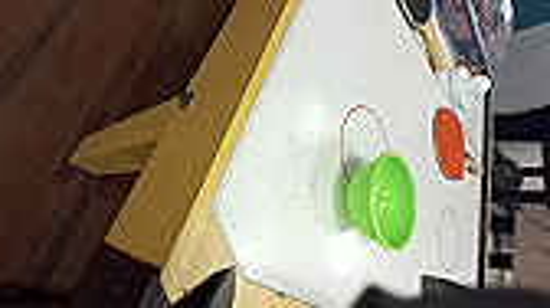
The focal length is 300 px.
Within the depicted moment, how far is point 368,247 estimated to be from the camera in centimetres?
38.4

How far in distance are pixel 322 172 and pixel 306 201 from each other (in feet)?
0.142

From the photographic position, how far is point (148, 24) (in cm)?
102.8

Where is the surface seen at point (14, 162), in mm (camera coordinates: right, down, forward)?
(-666, 20, 760)

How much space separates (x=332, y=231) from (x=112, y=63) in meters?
0.910

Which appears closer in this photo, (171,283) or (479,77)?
(171,283)

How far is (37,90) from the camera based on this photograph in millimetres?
804

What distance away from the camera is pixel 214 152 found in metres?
0.230

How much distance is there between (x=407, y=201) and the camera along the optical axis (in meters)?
0.372

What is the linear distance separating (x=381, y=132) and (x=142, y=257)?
0.353 m

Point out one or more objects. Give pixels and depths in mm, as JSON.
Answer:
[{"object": "orange-red bowl", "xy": [446, 142], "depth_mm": 605}, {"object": "green bowl", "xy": [384, 198], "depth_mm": 378}]

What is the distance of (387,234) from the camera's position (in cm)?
35.6

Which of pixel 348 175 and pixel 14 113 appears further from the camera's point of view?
pixel 14 113

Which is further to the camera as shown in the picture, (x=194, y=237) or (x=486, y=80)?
(x=486, y=80)

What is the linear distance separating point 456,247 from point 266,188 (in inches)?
20.81

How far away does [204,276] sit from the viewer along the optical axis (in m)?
0.210

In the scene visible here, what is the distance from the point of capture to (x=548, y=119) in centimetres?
200.6

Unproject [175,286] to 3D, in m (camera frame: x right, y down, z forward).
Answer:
(-0.065, 0.087, 0.195)
